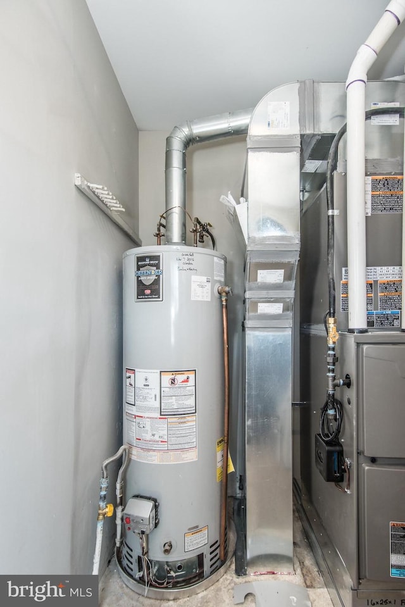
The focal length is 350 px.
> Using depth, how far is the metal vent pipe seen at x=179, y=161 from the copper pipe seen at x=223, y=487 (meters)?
1.59m
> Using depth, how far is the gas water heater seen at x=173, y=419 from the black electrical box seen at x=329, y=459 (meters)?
0.60m
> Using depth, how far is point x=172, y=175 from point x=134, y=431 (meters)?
1.25m
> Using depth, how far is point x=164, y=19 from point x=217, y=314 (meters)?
1.22m
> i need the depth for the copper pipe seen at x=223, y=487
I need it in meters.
1.56m
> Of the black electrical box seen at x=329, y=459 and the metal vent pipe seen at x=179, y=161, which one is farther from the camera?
the metal vent pipe
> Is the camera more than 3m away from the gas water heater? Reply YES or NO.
NO
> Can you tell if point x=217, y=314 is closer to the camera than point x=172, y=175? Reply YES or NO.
YES
